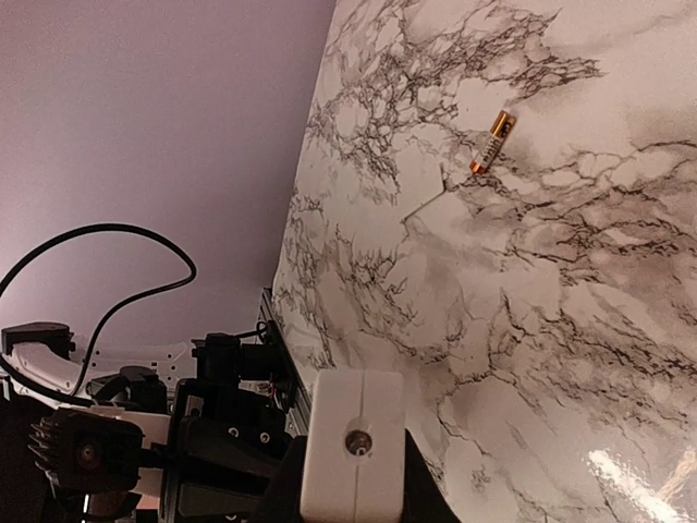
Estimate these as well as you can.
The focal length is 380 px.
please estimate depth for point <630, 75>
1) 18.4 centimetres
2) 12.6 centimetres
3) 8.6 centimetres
2) 12.6 centimetres
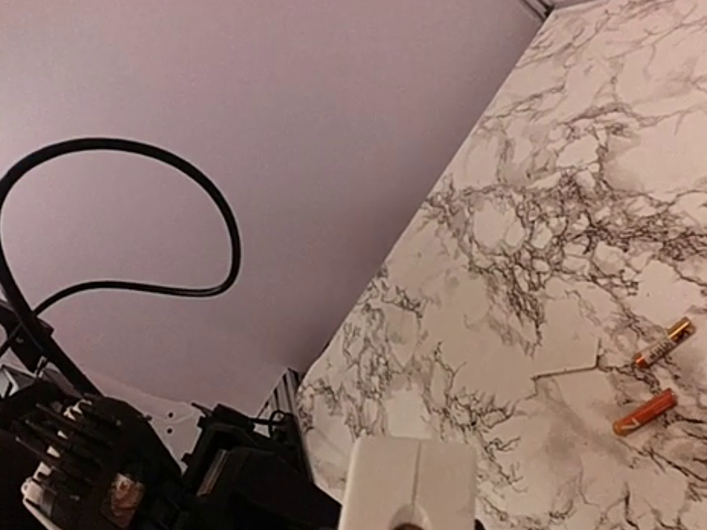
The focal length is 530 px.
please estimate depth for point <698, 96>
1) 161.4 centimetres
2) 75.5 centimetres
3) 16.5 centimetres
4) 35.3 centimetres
4) 35.3 centimetres
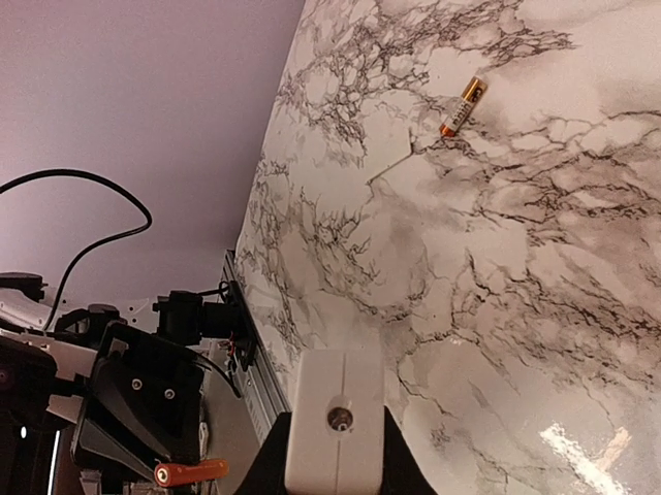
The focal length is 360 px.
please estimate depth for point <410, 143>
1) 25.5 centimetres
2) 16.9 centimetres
1) 25.5 centimetres
